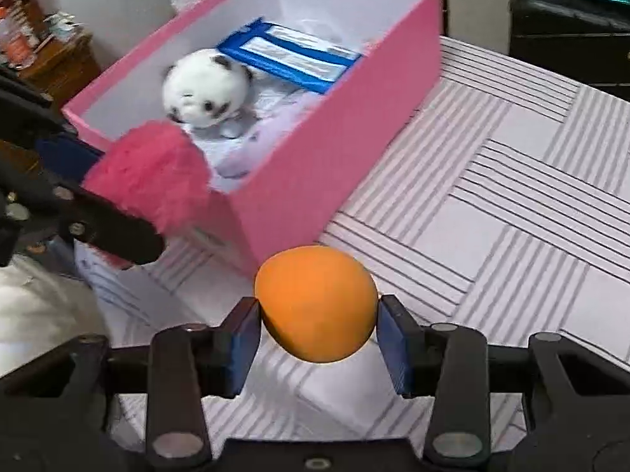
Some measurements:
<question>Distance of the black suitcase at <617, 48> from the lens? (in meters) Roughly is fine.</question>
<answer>Approximately 0.75 meters.</answer>
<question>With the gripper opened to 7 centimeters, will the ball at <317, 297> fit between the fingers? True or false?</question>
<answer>True.</answer>
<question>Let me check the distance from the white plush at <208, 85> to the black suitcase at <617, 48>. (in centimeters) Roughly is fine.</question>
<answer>Close to 79 centimeters.</answer>
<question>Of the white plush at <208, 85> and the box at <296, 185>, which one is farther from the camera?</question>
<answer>The white plush, by depth.</answer>
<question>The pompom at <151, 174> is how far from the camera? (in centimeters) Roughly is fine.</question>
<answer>17 centimeters from the camera.</answer>
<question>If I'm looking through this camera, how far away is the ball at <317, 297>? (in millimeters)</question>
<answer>I'd estimate 137 millimeters.</answer>
